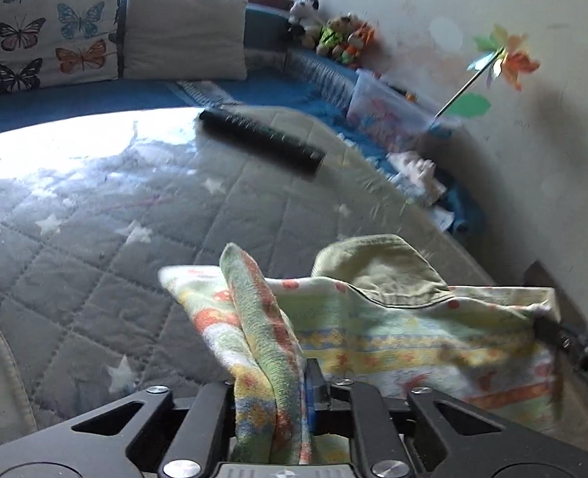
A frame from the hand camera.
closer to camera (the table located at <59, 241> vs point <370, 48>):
table located at <59, 241>
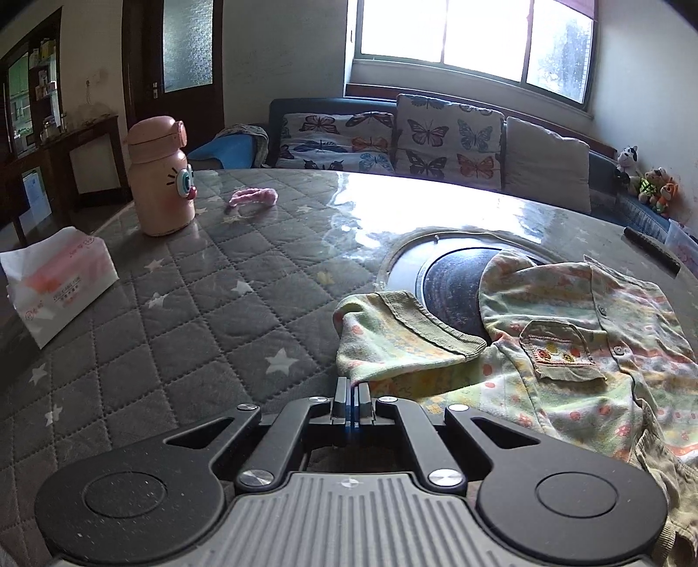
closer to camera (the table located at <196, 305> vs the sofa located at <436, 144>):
table
